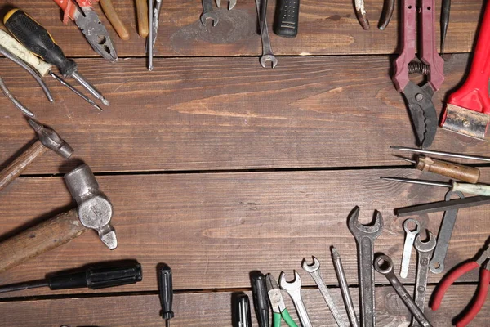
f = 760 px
From end to end, how long is the open-end wrench located at 444,236?
=> about 4.7 inches
Teleop here, how wide is the hammer head located at 91,203 so I can set the jaws?
=> about 1.7 inches
Does the wrench head located at 363,228 measure less than 0.8 inches from side to side? True or false?
=> false
